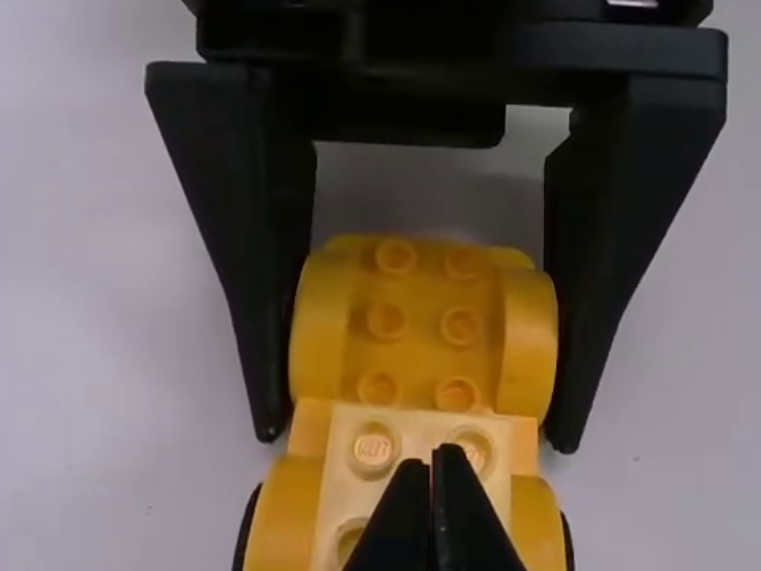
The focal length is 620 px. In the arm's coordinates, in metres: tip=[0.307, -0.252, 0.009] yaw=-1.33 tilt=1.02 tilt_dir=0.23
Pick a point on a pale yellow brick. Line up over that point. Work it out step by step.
Pale yellow brick: at (424, 432)
Going straight down, the gripper lands at: (428, 536)
Gap right in the image ≈ -0.001 m
Gap up in the image ≈ 0.010 m
Image right, in the arm's axes = (cos(yaw), sin(yaw)) = (cos(-1.33), sin(-1.33)) = (0.238, -0.971)
Image up, in the arm's axes = (-sin(yaw), cos(yaw)) = (0.971, 0.238)
Move = gap right × image right + gap up × image up = -0.001 × (0.238, -0.971) + 0.010 × (0.971, 0.238) = (0.009, 0.003) m
Goal = tip + move = (0.307, -0.252) + (0.009, 0.003) = (0.316, -0.249) m
Length of the move = √(0.009² + 0.003²) = 0.009 m
Lined up to begin with (within 0.02 m)? 0.009 < 0.02, so yes
